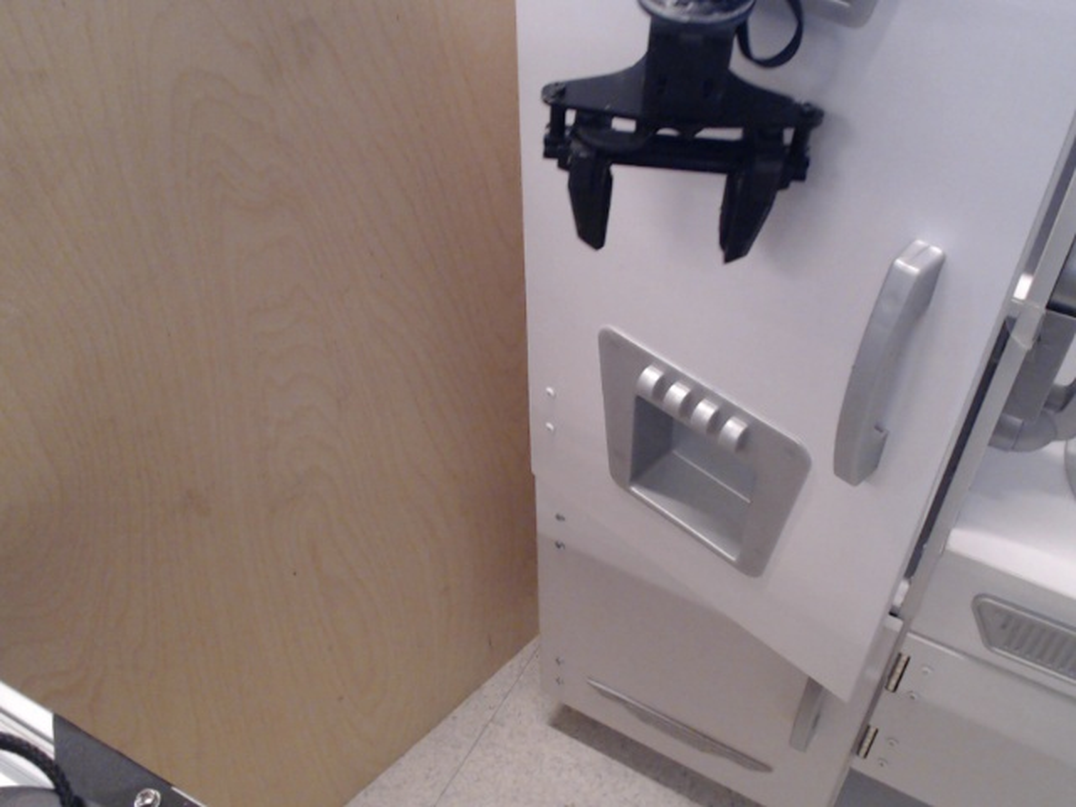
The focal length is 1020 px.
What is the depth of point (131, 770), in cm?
25.9
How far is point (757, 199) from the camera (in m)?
0.393
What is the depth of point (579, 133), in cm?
39.1
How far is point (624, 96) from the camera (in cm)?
38.3
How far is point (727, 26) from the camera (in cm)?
33.8
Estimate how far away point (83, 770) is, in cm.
26.0
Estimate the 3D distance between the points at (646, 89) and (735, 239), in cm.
7.5
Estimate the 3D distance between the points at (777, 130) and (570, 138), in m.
0.079
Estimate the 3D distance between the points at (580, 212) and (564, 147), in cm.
2.7
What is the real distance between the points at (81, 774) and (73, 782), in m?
0.003
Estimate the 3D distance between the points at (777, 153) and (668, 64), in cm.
5.8
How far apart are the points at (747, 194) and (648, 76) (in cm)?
6.1
